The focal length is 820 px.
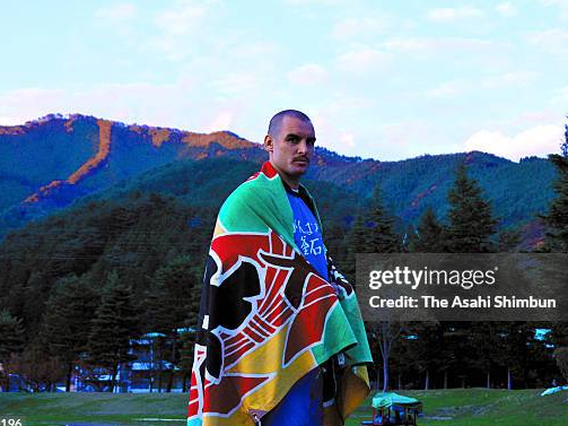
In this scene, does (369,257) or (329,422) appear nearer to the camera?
(329,422)

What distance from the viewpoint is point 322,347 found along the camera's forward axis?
13.3 feet

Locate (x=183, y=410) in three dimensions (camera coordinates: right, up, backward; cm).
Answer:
(-539, -1060, -4410)

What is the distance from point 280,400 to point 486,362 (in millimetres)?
56880

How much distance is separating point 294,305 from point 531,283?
51.5m

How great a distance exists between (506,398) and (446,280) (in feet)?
76.0

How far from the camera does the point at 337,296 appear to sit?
4358 millimetres

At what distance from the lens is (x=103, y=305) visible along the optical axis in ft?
216

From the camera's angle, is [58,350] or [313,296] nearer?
[313,296]

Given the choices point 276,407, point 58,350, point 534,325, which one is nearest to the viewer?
point 276,407

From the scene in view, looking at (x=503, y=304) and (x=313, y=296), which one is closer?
(x=313, y=296)

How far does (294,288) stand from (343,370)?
60 centimetres

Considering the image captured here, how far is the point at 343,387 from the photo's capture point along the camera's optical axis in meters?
4.37

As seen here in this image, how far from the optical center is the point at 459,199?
62158mm

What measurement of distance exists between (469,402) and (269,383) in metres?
39.8

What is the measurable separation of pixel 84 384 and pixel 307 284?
250 feet

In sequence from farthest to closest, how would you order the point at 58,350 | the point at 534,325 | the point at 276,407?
the point at 58,350 > the point at 534,325 > the point at 276,407

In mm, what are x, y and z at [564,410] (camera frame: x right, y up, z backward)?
(11392, -8039, -33272)

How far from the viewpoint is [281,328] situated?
4.03 m

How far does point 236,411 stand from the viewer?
13.0 feet

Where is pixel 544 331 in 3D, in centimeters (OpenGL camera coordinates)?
(1899, -863, -5953)

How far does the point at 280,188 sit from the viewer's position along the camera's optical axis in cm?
441

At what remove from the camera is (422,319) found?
55856 millimetres
